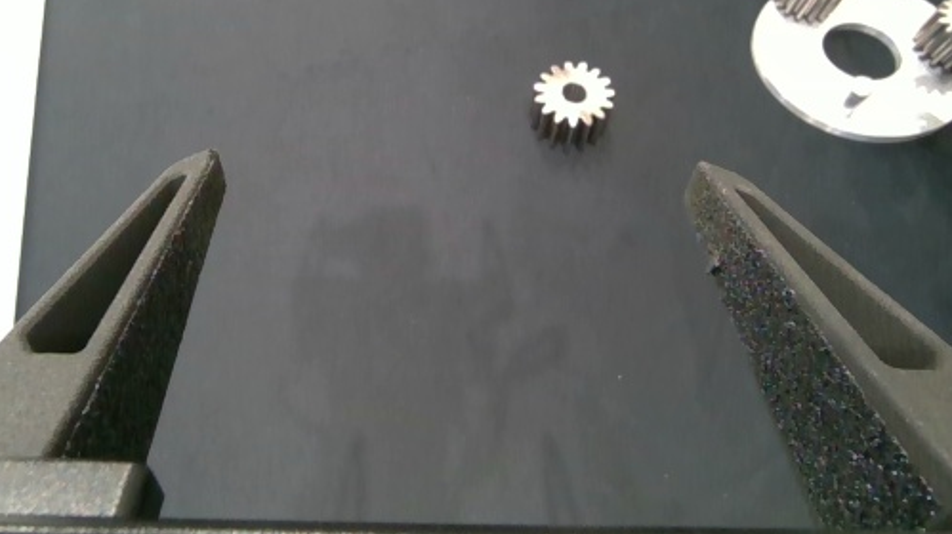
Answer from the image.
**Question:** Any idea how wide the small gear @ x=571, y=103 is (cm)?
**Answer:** approx. 5 centimetres

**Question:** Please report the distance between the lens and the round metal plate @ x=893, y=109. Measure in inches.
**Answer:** approx. 16 inches

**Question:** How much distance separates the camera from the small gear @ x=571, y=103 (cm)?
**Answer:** approx. 41 centimetres

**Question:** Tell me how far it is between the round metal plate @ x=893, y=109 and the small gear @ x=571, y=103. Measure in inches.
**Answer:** approx. 8 inches

